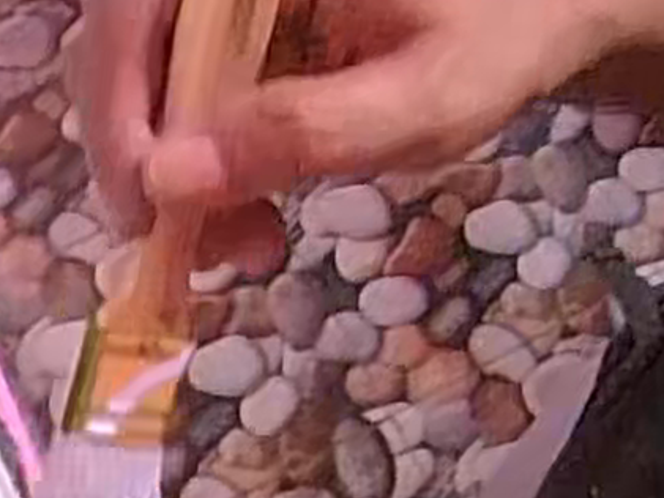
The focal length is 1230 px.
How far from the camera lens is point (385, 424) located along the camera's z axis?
5.040 ft

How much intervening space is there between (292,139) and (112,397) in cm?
7.3

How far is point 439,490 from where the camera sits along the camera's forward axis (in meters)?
1.486

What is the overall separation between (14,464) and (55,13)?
2.411 ft

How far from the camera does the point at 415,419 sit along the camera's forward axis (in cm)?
152.9

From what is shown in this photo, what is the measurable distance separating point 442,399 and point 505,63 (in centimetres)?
126.6

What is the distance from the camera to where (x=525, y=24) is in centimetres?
29.6

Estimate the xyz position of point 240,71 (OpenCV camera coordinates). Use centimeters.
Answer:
(-1.9, -3.7, 25.3)

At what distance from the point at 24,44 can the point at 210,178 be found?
161.8 centimetres

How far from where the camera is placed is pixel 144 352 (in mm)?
272

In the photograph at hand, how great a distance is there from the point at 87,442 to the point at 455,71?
0.116m

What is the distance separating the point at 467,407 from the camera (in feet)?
4.985

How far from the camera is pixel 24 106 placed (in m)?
1.744

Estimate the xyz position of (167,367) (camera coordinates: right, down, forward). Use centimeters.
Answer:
(-3.6, 2.6, 27.5)

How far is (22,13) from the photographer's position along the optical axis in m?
1.798

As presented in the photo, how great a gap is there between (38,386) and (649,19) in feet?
4.434

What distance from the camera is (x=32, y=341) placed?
5.260 ft

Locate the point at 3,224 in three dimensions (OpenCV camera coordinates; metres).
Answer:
(-0.439, -0.033, 1.664)
